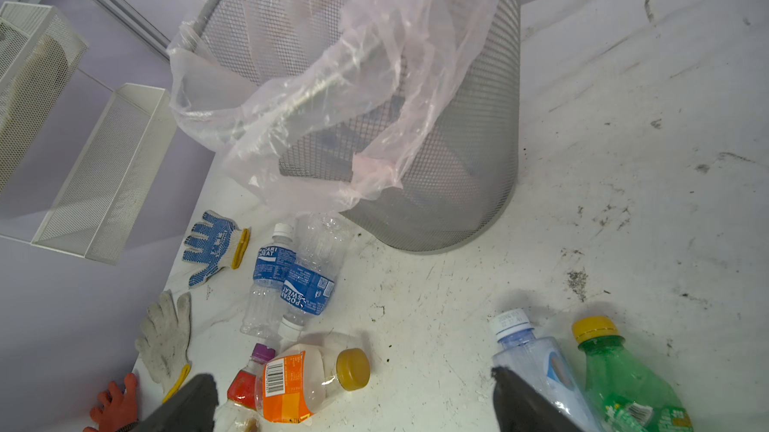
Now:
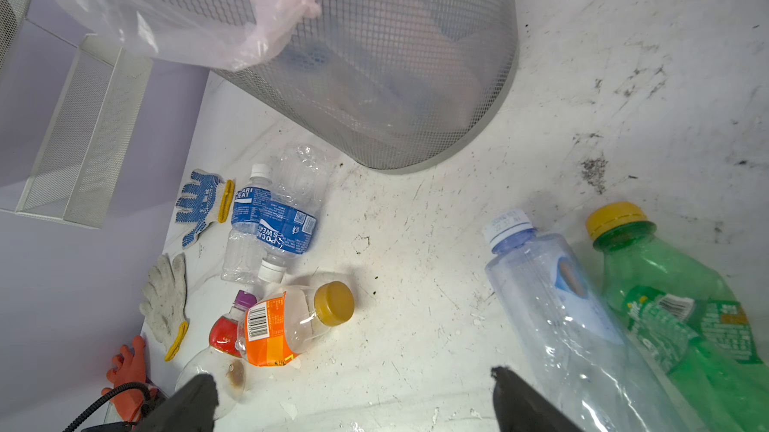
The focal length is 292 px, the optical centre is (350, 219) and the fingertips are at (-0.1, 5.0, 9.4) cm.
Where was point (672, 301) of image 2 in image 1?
[637, 408]
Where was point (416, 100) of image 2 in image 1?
[442, 214]
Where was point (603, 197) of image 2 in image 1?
[584, 304]
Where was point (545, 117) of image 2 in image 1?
[539, 229]
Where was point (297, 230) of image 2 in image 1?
[319, 294]
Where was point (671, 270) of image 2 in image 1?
[636, 379]
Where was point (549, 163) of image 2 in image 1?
[542, 268]
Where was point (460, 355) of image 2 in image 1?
[466, 428]
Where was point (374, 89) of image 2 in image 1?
[407, 201]
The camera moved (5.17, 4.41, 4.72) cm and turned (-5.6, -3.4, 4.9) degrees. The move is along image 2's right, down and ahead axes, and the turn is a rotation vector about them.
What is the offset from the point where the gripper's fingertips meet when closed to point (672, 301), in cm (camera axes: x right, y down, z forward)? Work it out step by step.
Same point in image 1: (637, 408)
Lens distortion: small, but non-square pixels can throw off triangulation
Depth by eye ≈ 15.2 cm
Right of the camera ≈ 16.9 cm
Down from the camera ≈ 4.0 cm
From the fingertips = (right, down, depth) - fingertips = (16.9, 4.0, 15.2) - (-0.1, 5.0, 9.4) = (17.0, -1.0, 5.8) cm
Would closing now pinch that exact spot? no
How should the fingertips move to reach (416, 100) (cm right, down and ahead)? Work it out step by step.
Same point in image 1: (442, 214)
Lens distortion: small, but non-square pixels can throw off triangulation
Depth by eye ≈ 21.5 cm
Right of the camera ≈ 4.9 cm
Down from the camera ≈ -8.2 cm
From the fingertips = (right, down, depth) - fingertips = (4.9, -8.2, 21.5) - (-0.1, 5.0, 9.4) = (5.0, -13.2, 12.1) cm
Would closing now pinch that exact spot? no
